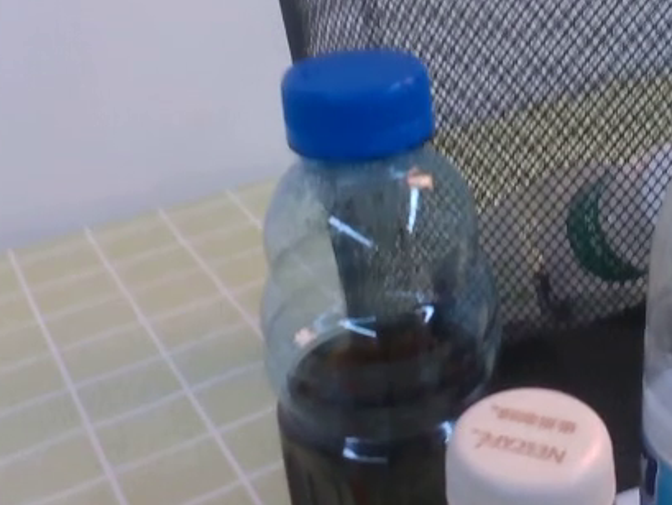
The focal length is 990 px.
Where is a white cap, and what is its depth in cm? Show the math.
Location: (528, 477)
Opposite edges: (447, 477), (613, 477)
Size in pixels = 613 - 447 = 166 px
Physical size ~ 3.1 cm
Depth = focal length * physical size / size in pixels = 990 * 3.1 / 166 = 18.5 cm
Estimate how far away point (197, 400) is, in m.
0.487
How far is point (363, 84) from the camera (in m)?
0.252
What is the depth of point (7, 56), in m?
0.613
